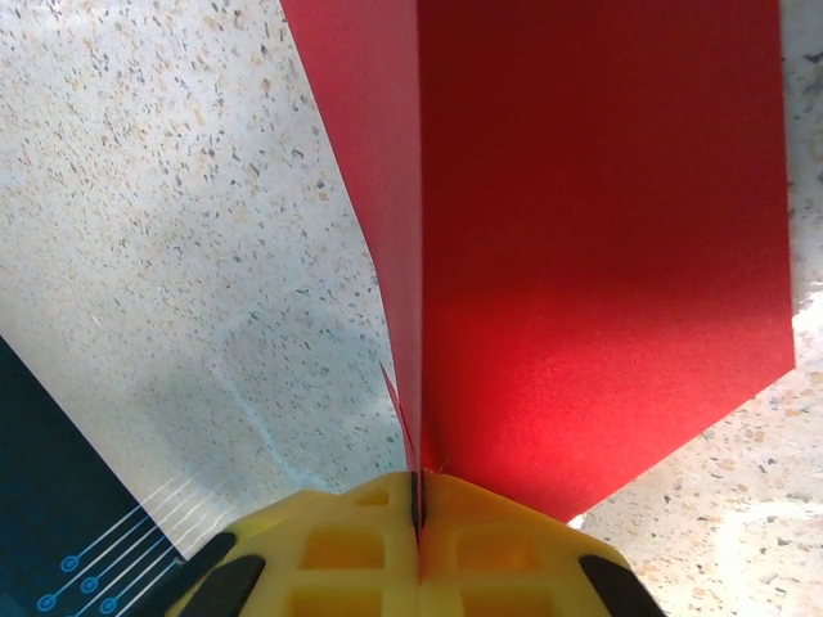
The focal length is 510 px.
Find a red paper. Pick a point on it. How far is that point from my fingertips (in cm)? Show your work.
Where the fingertips would meet: pixel (420, 500), depth ≈ 9.3 cm
Red paper: pixel (563, 167), depth ≈ 9.8 cm
Ahead = object depth − fingertip depth = 9.8 − 9.3 = 0.5 cm
Right of the fingertips ≈ 2.8 cm
Down from the fingertips ≈ -6.3 cm
Straight-line distance = √(ahead² + right² + down²) = √(0.5² + 2.8² + (-6.3)²) = 6.9 cm
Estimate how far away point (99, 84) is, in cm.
18.3
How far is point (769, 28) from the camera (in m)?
0.073
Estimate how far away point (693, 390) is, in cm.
10.8
